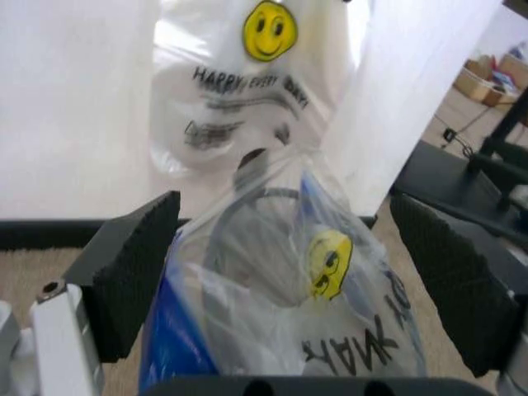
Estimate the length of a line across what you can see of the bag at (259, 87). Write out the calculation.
Real size ≈ 26.4 cm
Edge pixels: (152, 87), (346, 87)
Size in pixels = 346 - 152 = 194 px
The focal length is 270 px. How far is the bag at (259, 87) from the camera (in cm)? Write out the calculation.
Distance from the camera = focal length · real size / size in pixels = 270 · 26.4 / 194 = 36.7 cm
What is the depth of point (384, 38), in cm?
48.7
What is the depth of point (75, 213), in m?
0.450
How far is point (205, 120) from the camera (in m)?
0.387
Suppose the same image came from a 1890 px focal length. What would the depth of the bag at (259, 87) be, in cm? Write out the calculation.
Distance from the camera = focal length · real size / size in pixels = 1890 · 26.4 / 194 = 257.2 cm
